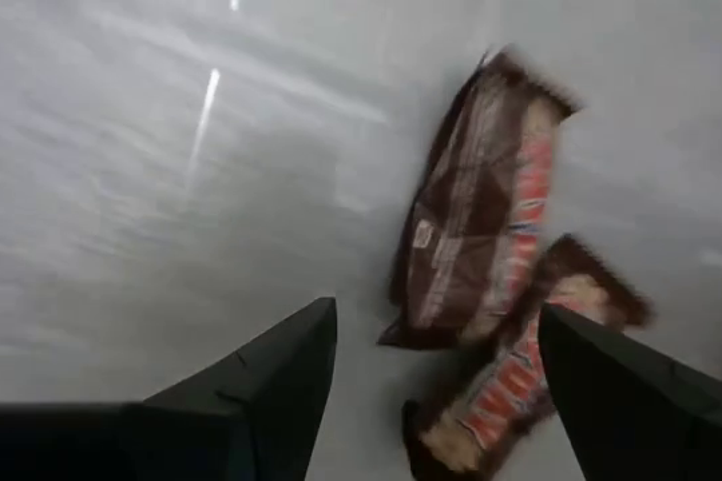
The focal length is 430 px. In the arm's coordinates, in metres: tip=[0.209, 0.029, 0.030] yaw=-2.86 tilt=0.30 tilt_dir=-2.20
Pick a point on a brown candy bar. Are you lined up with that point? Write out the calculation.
Brown candy bar: at (472, 239)
Where the gripper would land: (415, 287)
Gap right in the image ≈ 0.018 m
Gap up in the image ≈ 0.015 m
Image right, in the arm's axes = (cos(yaw), sin(yaw)) = (cos(-2.86), sin(-2.86)) = (-0.961, -0.278)
Image up, in the arm's axes = (-sin(yaw), cos(yaw)) = (0.278, -0.961)
Move = gap right × image right + gap up × image up = 0.018 × (-0.961, -0.278) + 0.015 × (0.278, -0.961) = (-0.013, -0.019) m
New position = tip + move = (0.209, 0.029) + (-0.013, -0.019) = (0.196, 0.010) m
Distance to move = √((-0.013)² + (-0.019)²) = 0.023 m
Lined up (within 0.02 m)? 0.023 ≥ 0.02, so no
